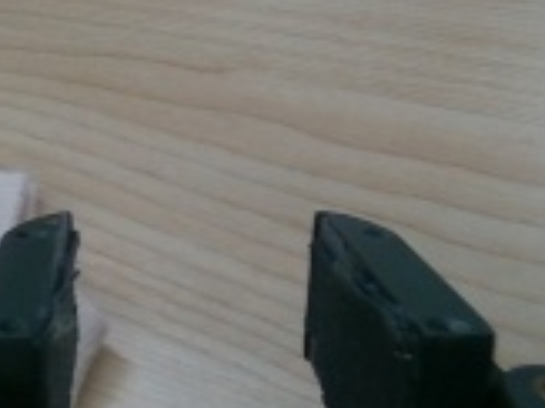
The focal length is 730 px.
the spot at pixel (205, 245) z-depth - 169 mm.
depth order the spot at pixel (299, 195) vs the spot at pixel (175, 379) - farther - The spot at pixel (299, 195).
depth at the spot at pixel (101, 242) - 172 mm.
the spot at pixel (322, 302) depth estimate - 95 mm.
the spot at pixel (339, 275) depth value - 89 mm.
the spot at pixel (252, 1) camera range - 232 mm.
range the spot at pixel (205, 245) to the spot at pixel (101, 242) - 26 mm.
